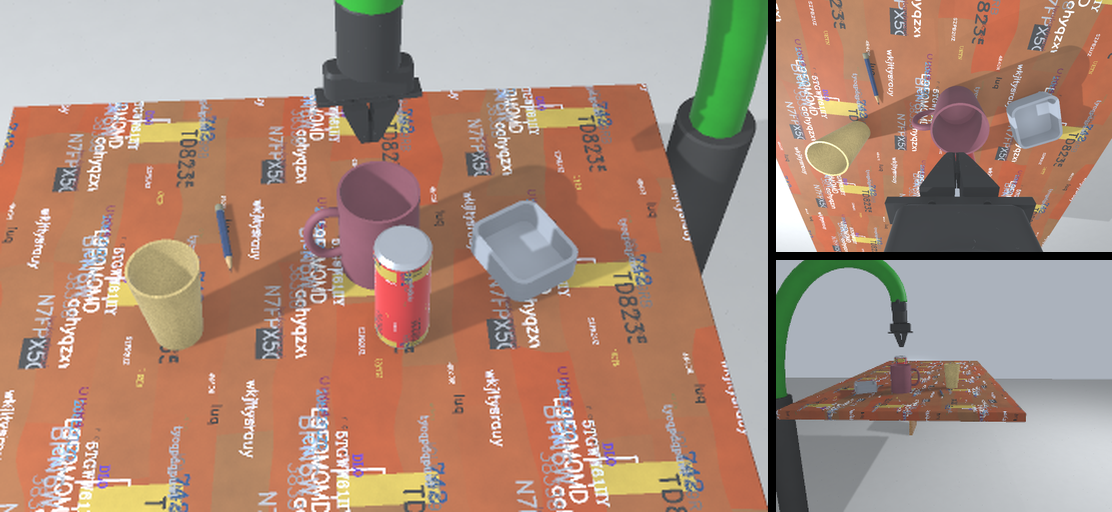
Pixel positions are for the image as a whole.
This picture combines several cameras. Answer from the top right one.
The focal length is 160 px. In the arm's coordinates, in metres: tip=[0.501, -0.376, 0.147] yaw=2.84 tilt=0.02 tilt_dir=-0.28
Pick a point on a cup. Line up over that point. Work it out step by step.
Cup: at (842, 140)
Spot straight below the gripper: (952, 104)
Error right in the picture ≈ -0.184 m
Error up in the picture ≈ -0.036 m
Picture right, in the arm's axes = (cos(yaw), sin(yaw)) = (cos(2.84), sin(2.84)) = (-0.955, 0.297)
Picture up, in the arm's axes = (-sin(yaw), cos(yaw)) = (-0.297, -0.955)
Move = error right × picture right + error up × picture up = -0.184 × (-0.955, 0.297) + (-0.036) × (-0.297, -0.955) = (0.186, -0.020) m
Goal = tip + move = (0.501, -0.376) + (0.186, -0.020) = (0.687, -0.396) m
Distance to move = √(0.186² + (-0.020)²) = 0.187 m
Lined up before the move (within 0.02 m)? 0.187 ≥ 0.02, so no
